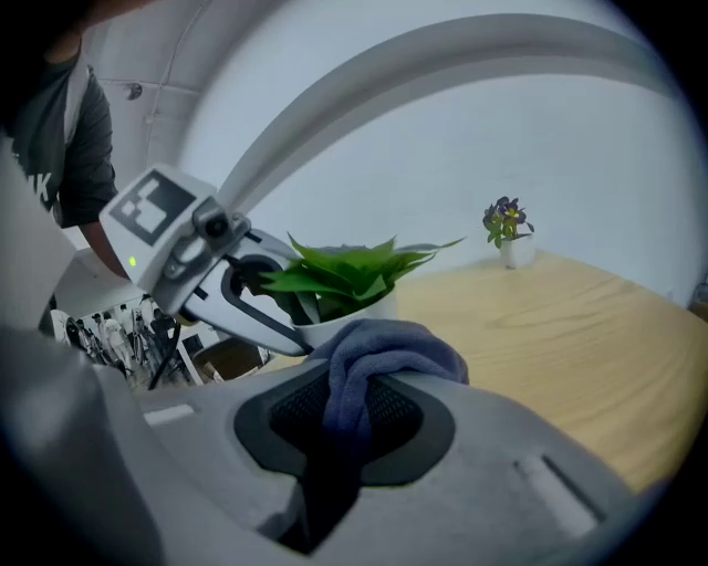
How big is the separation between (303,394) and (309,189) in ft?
2.350

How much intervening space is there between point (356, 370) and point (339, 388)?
0.66 inches

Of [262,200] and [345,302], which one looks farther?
[262,200]

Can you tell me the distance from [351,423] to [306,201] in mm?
721

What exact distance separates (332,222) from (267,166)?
499 mm

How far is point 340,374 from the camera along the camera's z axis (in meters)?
0.089

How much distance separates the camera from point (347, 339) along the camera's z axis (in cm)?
9.8

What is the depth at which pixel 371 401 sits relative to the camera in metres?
0.084

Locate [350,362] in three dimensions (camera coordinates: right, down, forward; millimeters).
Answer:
(-2, 47, 91)

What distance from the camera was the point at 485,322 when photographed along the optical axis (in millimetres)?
185

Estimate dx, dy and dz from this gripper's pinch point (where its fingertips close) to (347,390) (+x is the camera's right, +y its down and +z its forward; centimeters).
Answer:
(0.4, 0.9, -2.3)

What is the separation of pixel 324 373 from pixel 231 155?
1007mm

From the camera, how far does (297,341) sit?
0.112 m

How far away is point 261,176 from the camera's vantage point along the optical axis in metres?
0.719

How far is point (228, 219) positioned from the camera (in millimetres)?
107

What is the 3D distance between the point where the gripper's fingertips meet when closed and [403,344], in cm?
4.2

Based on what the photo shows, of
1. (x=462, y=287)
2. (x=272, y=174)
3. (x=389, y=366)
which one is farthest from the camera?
(x=272, y=174)

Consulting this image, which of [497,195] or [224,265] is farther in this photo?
[497,195]

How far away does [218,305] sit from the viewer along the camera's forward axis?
9.9cm

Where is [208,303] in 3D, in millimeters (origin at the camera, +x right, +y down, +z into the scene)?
(-102, 16, 96)

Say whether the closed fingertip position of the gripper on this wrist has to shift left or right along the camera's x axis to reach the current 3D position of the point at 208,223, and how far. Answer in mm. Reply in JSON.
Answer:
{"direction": "left", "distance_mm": 95}

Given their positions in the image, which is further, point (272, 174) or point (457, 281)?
point (272, 174)

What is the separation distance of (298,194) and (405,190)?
1.460 feet

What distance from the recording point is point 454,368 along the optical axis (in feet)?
0.284

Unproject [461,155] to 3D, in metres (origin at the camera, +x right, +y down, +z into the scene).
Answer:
(0.318, -0.367, 0.371)

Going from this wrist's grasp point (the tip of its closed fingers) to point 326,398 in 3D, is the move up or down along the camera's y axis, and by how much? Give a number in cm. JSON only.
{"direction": "down", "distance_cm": 1.8}

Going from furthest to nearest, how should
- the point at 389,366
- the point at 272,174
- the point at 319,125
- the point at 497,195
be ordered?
the point at 272,174
the point at 319,125
the point at 497,195
the point at 389,366
